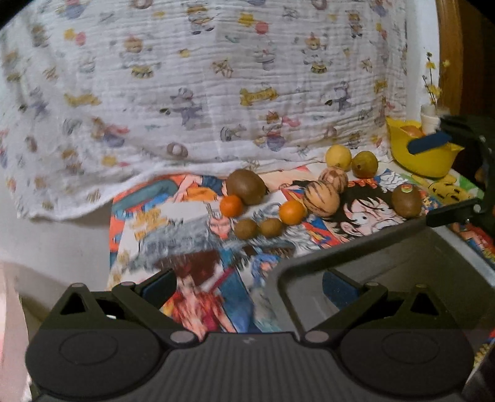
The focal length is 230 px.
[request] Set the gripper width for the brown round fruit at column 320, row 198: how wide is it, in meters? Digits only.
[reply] 0.053
